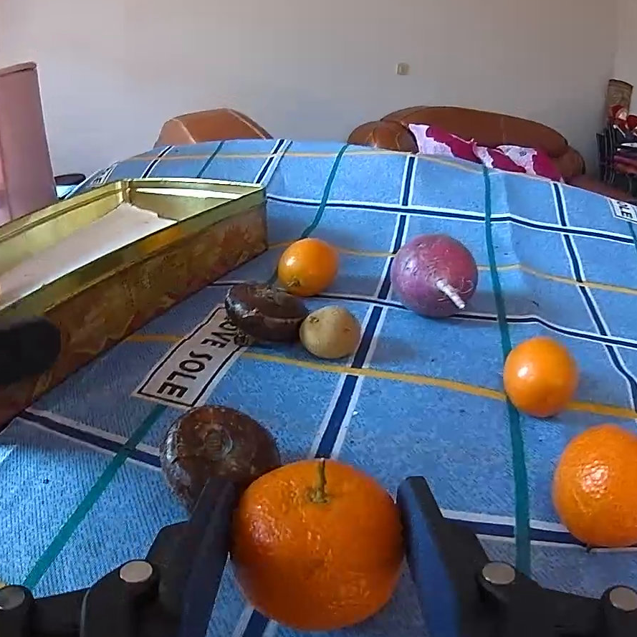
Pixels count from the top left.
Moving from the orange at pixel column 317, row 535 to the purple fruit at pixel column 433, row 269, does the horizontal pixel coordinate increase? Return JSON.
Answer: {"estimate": "yes"}
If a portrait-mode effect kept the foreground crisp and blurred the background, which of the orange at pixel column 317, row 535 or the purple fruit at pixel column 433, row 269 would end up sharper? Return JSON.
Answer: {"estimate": "the orange"}
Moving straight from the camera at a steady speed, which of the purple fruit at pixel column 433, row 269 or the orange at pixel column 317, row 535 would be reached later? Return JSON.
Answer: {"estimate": "the purple fruit"}
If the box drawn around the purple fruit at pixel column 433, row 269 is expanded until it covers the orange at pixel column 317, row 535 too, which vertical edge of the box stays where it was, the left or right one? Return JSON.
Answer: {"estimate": "right"}
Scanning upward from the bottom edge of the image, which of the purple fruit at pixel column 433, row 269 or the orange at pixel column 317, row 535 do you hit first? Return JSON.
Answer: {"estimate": "the orange"}
